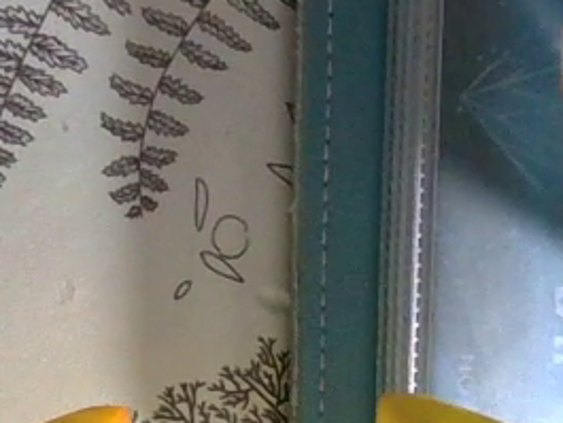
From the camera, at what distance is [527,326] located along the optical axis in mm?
127

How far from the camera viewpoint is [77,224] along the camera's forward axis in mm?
106

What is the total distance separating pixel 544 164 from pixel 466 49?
2.3 centimetres

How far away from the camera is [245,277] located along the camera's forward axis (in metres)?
0.12

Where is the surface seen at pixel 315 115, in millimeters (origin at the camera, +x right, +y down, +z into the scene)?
(5, -14, 116)

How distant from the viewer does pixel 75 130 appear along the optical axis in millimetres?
105

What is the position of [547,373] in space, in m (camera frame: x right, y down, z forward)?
(0.040, 0.024, 0.130)

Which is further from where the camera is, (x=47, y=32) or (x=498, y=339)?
(x=498, y=339)

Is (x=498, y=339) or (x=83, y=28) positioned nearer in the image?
(x=83, y=28)

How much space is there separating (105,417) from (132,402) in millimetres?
23

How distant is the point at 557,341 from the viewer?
5.14 inches

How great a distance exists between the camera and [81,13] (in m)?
0.10

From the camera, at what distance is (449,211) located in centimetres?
11.8

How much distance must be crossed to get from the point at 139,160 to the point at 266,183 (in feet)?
0.06

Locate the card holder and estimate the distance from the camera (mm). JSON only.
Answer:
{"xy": [330, 266], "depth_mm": 118}

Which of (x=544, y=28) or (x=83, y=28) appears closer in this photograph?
(x=83, y=28)

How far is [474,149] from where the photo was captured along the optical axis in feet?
0.39
